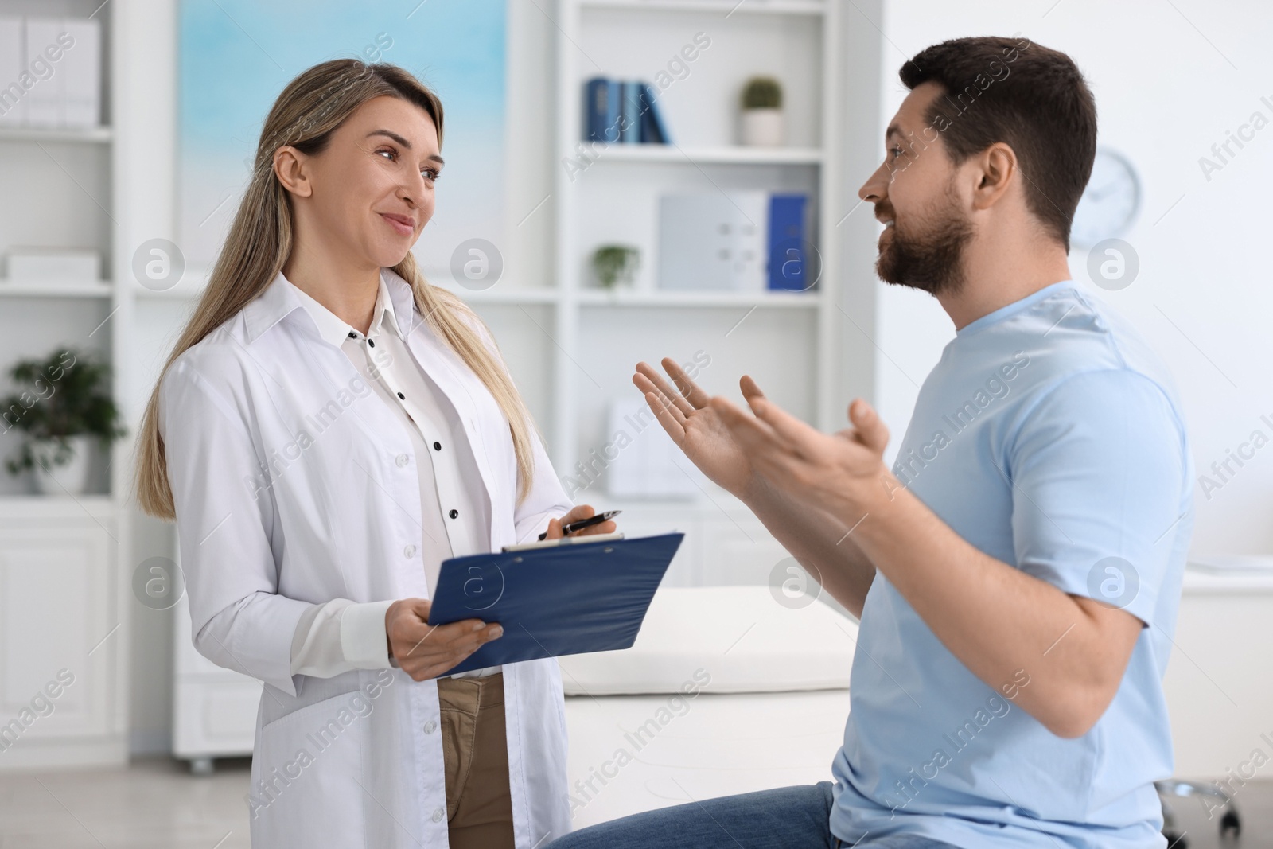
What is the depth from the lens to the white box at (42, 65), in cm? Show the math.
Opposite edges: (45, 19), (44, 125)
Actual span parallel to the image plane ≈ 30.8 cm
Span in the image = √((45 − 44)² + (125 − 19)²) = 106 px
Focal length ≈ 1110 px
Distance from the camera = focal length × actual span / span in the image = 1110 × 30.8 / 106 = 322.5 cm
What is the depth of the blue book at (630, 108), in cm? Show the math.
Opposite edges: (630, 81), (630, 143)
Actual span parallel to the image plane ≈ 20.5 cm
Span in the image = 143 − 81 = 62 px
Distance from the camera = focal length × actual span / span in the image = 1110 × 20.5 / 62 = 367.0 cm
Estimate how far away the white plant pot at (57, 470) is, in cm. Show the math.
Opposite edges: (30, 444), (92, 444)
Actual span parallel to the image plane ≈ 18.6 cm
Span in the image = 92 − 30 = 62 px
Distance from the camera = focal length × actual span / span in the image = 1110 × 18.6 / 62 = 333.0 cm
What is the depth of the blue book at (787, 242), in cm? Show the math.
Opposite edges: (788, 193), (787, 290)
Actual span parallel to the image plane ≈ 32.5 cm
Span in the image = √((788 − 787)² + (290 − 193)²) = 97 px
Distance from the camera = focal length × actual span / span in the image = 1110 × 32.5 / 97 = 371.9 cm
